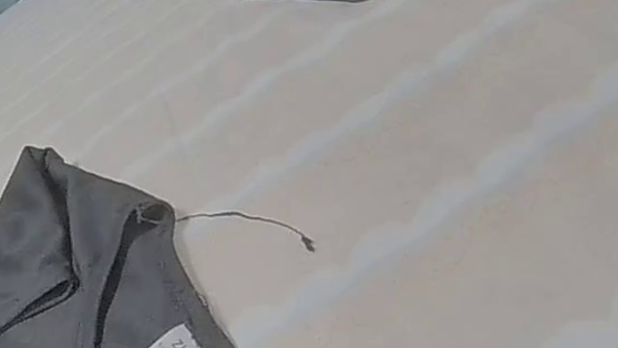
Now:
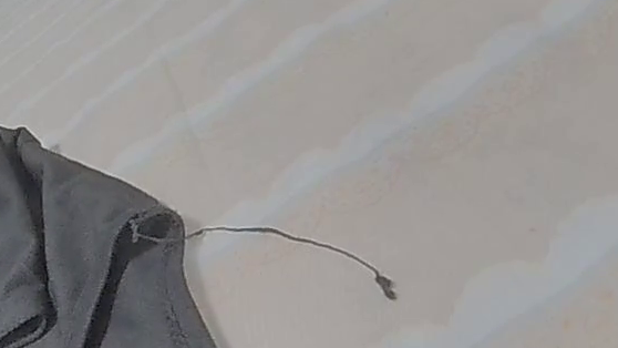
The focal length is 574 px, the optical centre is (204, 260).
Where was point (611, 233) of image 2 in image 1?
[454, 200]
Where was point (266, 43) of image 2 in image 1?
[240, 82]
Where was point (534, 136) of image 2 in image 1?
[415, 142]
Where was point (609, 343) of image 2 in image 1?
[444, 266]
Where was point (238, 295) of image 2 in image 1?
[211, 256]
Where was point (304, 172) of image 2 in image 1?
[260, 174]
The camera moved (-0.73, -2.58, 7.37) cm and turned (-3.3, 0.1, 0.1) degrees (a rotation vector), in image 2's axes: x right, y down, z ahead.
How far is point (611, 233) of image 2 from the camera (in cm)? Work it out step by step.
Match in image 1: (454, 200)
Lens distortion: too large to triangulate
Estimated depth: about 11.7 cm
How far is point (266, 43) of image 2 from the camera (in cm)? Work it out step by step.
Match in image 1: (240, 82)
Lens distortion: too large to triangulate
Estimated depth: about 25.1 cm
